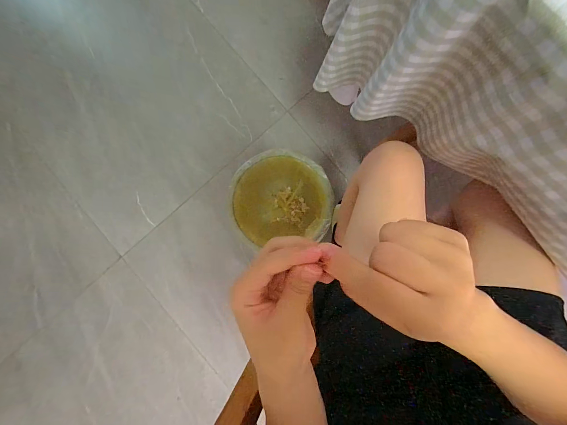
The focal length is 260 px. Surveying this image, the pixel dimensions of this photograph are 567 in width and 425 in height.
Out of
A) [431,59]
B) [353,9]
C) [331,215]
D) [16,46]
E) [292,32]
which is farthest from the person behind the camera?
[16,46]

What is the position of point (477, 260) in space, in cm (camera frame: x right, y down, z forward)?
(33.7, 8.3, 44.8)

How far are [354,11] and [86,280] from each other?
4.051ft

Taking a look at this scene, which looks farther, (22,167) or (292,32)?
(22,167)

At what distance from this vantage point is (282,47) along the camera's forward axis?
888 mm

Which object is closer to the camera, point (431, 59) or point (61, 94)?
point (431, 59)

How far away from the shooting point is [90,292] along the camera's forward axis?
3.224 ft

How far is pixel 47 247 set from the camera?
3.461 feet

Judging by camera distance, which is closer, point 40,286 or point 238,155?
point 238,155

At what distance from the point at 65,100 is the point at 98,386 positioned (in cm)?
113.0

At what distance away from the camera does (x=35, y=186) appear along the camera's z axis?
1.01m

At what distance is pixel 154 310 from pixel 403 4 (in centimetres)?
110.2

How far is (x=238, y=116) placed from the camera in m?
0.94

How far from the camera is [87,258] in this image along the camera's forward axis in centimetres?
103.5

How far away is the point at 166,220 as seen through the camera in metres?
0.98

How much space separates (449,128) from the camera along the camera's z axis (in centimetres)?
35.4

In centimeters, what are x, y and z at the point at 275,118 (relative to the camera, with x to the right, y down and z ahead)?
(-2.9, -33.4, 91.2)

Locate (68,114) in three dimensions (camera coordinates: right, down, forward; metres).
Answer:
(-0.857, -0.391, 1.023)

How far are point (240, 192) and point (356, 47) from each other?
16.00 inches

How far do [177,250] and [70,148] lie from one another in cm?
59.6

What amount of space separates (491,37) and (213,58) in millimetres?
933

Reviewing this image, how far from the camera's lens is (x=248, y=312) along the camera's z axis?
0.612 ft

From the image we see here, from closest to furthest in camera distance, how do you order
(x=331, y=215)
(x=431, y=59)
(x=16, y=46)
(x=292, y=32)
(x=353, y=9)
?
(x=431, y=59) → (x=353, y=9) → (x=331, y=215) → (x=292, y=32) → (x=16, y=46)
